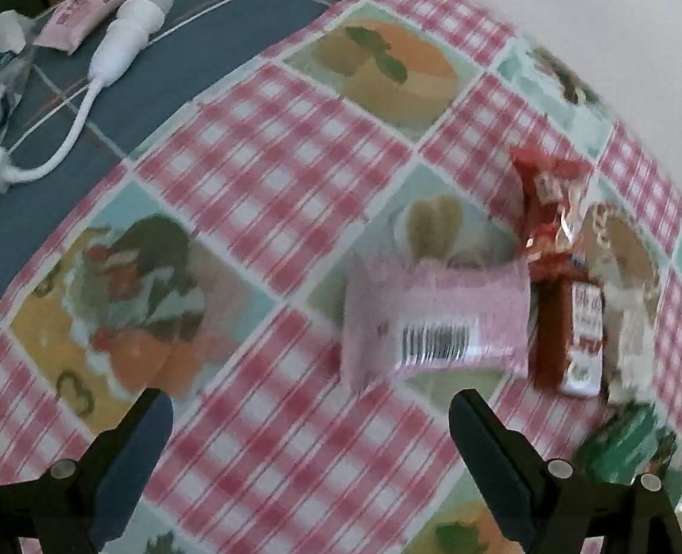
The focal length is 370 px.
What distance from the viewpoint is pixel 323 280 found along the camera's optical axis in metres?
0.19

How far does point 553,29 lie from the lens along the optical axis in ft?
0.89

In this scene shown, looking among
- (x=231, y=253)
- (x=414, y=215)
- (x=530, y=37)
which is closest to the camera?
(x=231, y=253)

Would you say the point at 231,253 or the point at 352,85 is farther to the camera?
the point at 352,85

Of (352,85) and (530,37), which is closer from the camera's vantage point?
(352,85)

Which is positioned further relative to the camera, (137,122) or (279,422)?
(137,122)

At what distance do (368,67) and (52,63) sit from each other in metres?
0.27

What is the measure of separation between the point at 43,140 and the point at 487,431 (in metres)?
0.29

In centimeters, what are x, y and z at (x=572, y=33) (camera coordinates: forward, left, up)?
(25.9, -24.4, 25.0)

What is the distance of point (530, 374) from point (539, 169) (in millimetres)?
120

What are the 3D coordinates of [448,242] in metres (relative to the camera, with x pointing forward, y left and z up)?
(0.207, -0.062, 0.020)

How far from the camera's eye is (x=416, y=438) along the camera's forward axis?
0.559 feet

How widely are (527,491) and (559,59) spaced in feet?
1.35

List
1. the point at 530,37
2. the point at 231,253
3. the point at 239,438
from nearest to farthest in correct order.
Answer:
the point at 239,438, the point at 231,253, the point at 530,37

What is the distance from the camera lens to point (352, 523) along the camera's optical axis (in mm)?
152

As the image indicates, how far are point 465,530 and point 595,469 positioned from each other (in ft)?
0.29

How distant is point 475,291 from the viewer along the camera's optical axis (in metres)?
0.16

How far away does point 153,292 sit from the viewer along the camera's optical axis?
16.9 cm

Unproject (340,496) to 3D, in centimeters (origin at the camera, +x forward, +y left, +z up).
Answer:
(15.5, -0.2, -10.6)

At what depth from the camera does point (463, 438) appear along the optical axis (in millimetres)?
99

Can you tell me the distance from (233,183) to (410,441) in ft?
0.54

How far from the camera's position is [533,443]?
0.18 metres

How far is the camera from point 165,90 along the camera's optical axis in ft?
0.68
